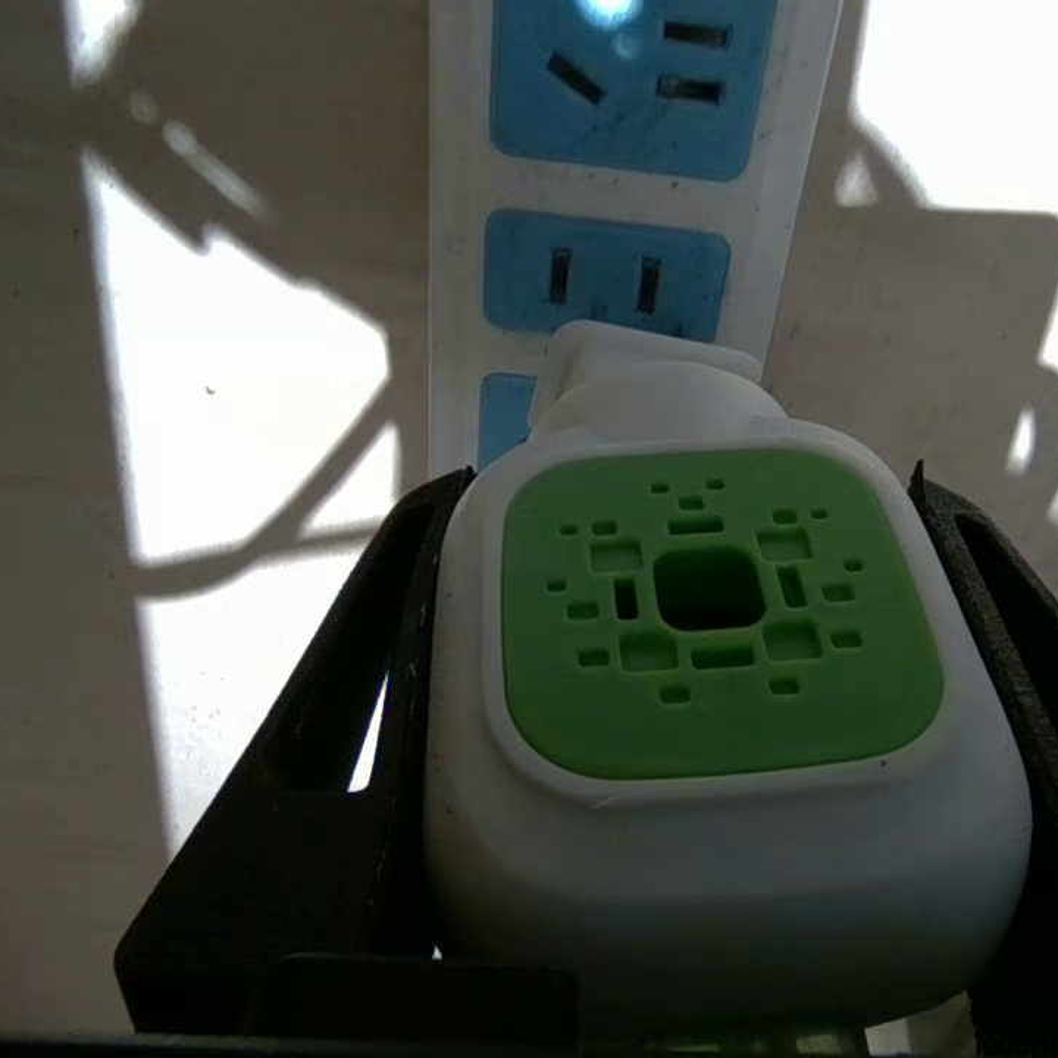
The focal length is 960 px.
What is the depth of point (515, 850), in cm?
7.1
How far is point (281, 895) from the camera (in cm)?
6.8
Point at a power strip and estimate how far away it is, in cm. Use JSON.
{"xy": [625, 108], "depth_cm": 14.1}
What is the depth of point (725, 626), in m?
0.090
